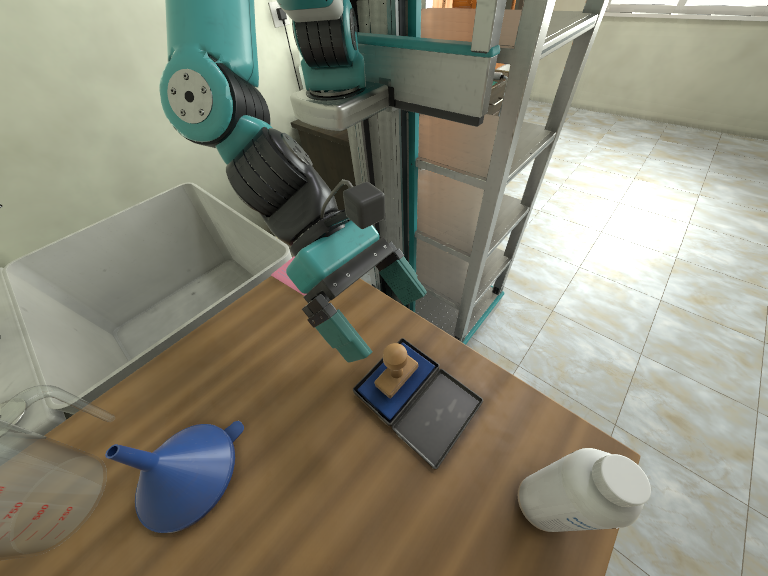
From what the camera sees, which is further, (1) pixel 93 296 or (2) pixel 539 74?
(2) pixel 539 74

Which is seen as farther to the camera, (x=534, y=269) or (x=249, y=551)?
(x=534, y=269)

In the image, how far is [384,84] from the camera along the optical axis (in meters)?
0.668

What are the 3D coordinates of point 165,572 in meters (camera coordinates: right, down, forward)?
(-0.232, 0.302, 0.312)

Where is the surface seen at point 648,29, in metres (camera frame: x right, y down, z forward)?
(2.302, -2.250, 2.563)

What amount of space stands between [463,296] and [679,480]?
1004 millimetres

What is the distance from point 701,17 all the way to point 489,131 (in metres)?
3.065

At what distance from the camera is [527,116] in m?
3.161

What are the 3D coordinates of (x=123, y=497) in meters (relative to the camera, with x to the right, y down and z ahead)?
(-0.318, 0.256, 0.360)

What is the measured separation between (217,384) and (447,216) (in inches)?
34.89

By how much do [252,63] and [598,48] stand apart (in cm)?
396.3

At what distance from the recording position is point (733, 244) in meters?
1.760

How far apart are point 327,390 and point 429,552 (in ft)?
0.717

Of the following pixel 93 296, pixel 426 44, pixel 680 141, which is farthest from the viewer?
pixel 680 141

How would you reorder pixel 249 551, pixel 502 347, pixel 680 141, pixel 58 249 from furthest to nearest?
pixel 680 141, pixel 502 347, pixel 58 249, pixel 249 551

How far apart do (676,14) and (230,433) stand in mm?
4048

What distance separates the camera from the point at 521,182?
92.40 inches

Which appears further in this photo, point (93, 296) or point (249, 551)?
point (93, 296)

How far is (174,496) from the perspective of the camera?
0.324 m

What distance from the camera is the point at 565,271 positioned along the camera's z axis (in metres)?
1.714

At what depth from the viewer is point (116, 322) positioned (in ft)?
3.159

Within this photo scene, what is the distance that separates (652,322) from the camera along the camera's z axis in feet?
4.794

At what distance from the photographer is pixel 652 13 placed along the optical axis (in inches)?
97.06
